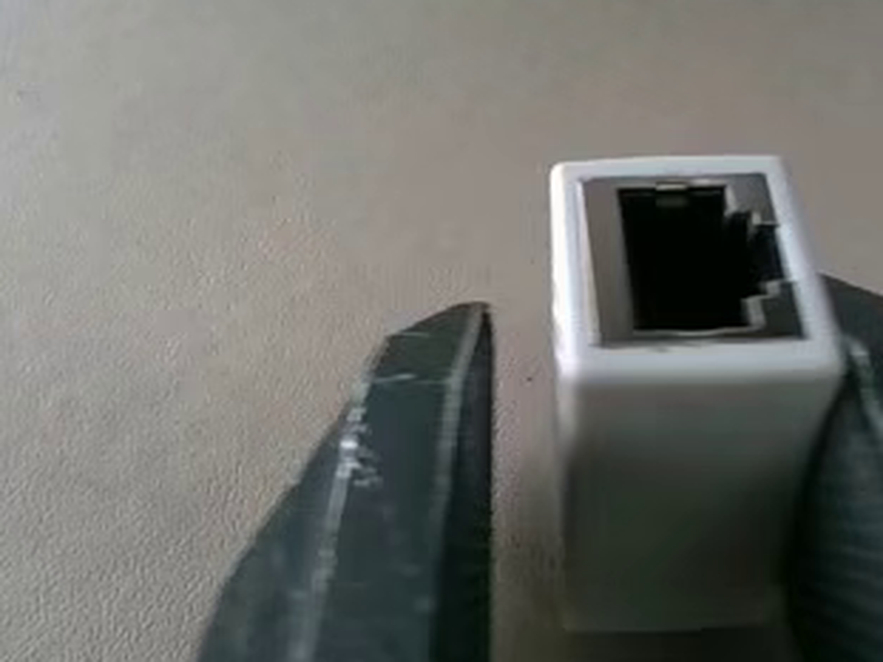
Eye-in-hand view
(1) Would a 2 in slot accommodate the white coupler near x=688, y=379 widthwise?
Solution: yes
